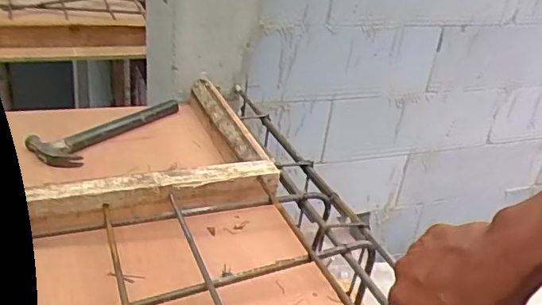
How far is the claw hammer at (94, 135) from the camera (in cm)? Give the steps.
Opposite edges: (26, 147), (179, 109)
Physical size across the line of sight ≈ 29.8 cm
Size in pixels = √((179 - 26)² + (147 - 109)²) = 158 px
Focal length ≈ 540 px
Depth = focal length · physical size / size in pixels = 540 · 29.8 / 158 = 101.8 cm
